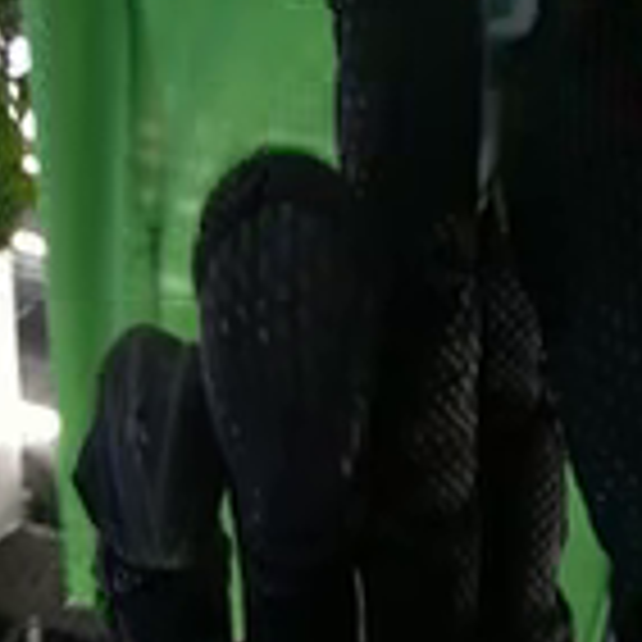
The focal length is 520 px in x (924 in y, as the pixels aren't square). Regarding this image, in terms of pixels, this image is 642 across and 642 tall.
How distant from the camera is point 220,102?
1.200 m

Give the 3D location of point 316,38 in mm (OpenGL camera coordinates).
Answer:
(-9, 350, -1159)

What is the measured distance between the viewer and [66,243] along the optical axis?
127.5 centimetres

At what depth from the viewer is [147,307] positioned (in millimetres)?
1311

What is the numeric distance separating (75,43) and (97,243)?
0.269 metres

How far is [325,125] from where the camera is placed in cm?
118.9

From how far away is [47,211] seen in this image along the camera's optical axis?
124.1cm

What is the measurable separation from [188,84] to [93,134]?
0.831ft

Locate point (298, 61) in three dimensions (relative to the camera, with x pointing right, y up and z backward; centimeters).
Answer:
(-5.0, 32.5, -117.2)

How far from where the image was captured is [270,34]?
1.169 meters

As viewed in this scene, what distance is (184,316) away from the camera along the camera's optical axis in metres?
1.301

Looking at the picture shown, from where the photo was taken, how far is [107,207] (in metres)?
1.305

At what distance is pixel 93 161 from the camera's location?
4.171ft

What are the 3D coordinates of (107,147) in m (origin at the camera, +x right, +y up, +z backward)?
(-0.516, 0.234, -1.282)
